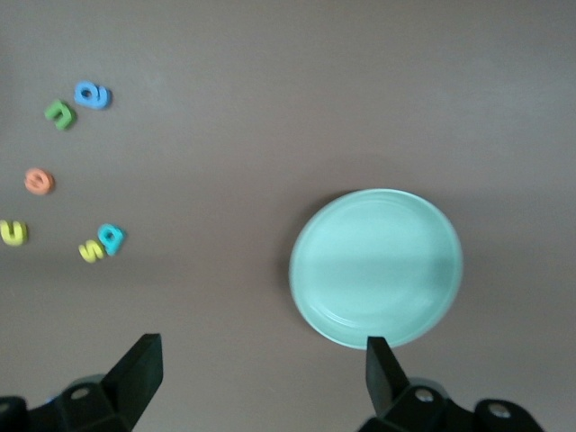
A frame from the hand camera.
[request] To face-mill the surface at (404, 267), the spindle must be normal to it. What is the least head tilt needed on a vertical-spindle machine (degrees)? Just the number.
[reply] 2
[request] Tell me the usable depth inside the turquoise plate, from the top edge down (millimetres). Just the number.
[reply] 20
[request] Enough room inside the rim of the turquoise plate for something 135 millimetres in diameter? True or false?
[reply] true
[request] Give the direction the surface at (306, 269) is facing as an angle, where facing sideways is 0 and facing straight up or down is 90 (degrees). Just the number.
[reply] 66
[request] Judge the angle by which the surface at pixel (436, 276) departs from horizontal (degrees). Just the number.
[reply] 25
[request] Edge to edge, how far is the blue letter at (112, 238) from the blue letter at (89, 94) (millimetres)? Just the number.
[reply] 128
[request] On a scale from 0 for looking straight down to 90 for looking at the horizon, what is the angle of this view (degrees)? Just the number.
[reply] 12
